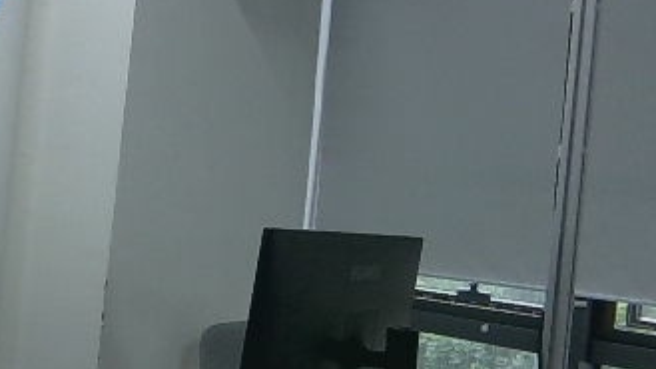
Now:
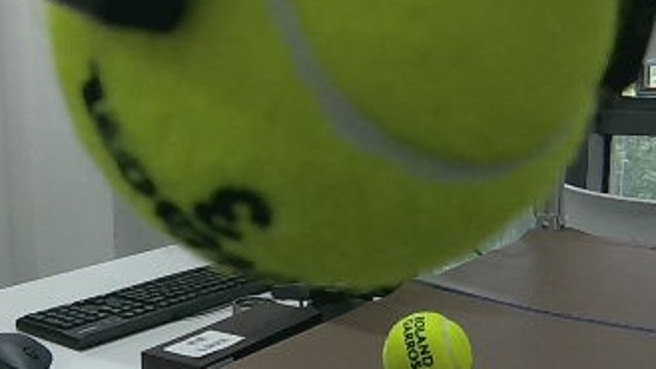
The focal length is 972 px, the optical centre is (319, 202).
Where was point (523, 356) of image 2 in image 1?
out of view
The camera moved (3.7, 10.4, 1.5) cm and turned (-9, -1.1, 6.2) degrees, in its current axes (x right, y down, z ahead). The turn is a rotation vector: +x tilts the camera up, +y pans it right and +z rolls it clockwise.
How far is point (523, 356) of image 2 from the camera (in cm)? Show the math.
In image 1: out of view, so can't triangulate
Estimated depth ≈ 87.9 cm
